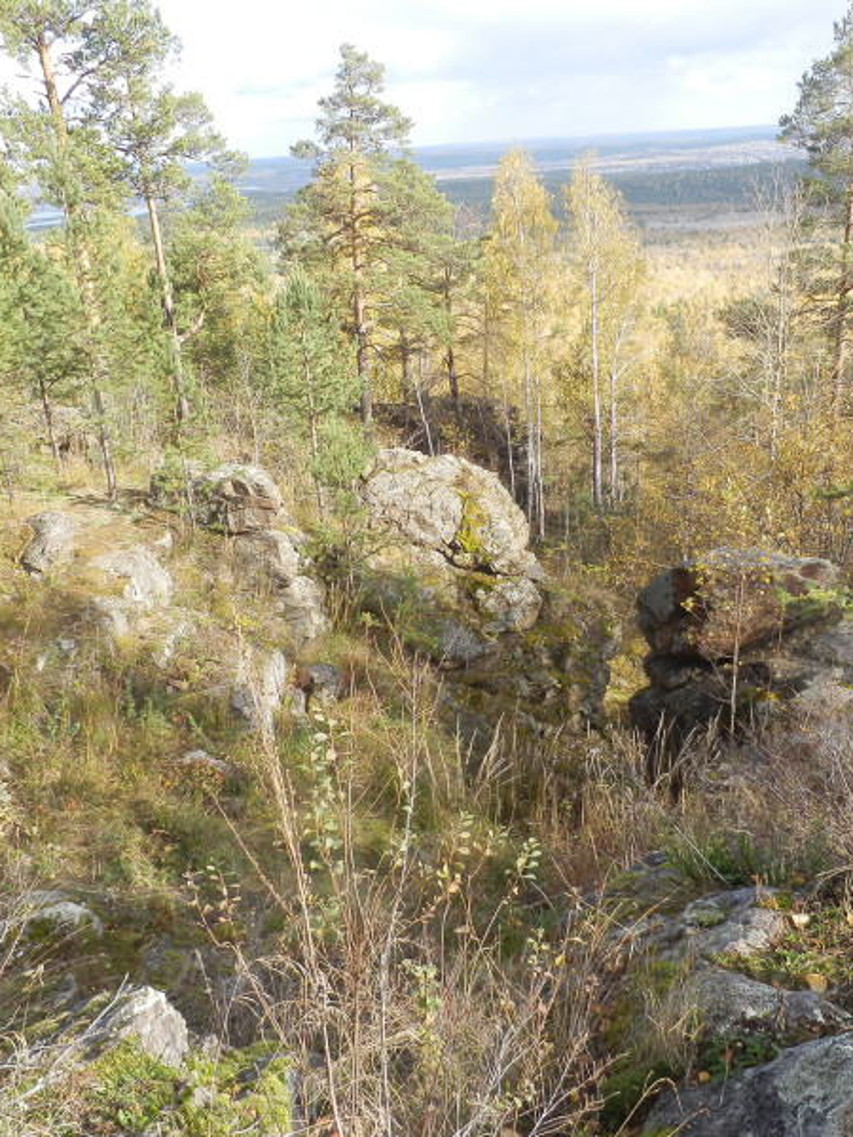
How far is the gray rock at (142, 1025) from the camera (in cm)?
221.3
